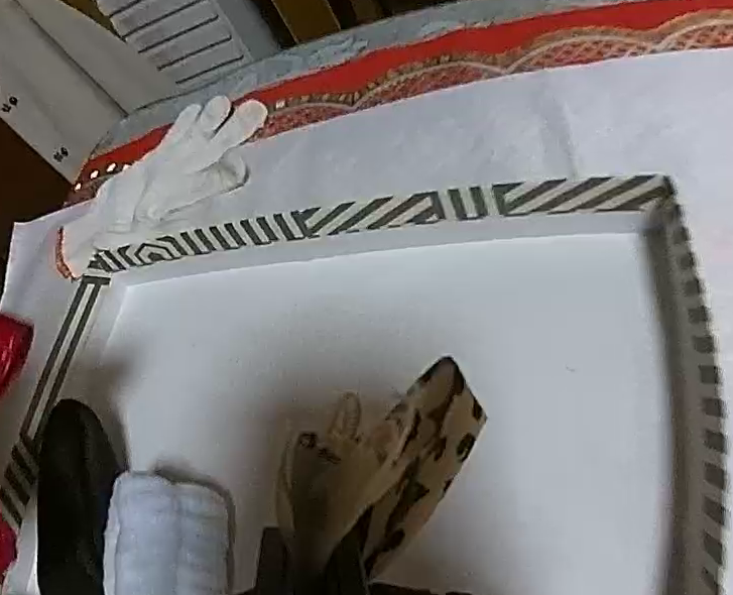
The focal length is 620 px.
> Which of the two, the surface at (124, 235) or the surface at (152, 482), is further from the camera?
I think the surface at (124, 235).
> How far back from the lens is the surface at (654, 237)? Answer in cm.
I'd estimate 26.4 cm.
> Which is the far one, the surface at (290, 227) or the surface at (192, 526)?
The surface at (290, 227), it's more distant.
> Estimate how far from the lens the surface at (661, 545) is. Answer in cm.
The depth is 19.2 cm.
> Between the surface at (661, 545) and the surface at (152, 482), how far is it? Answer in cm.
roughly 20.1 cm
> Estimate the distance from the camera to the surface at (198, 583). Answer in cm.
It's 21.8 cm away.
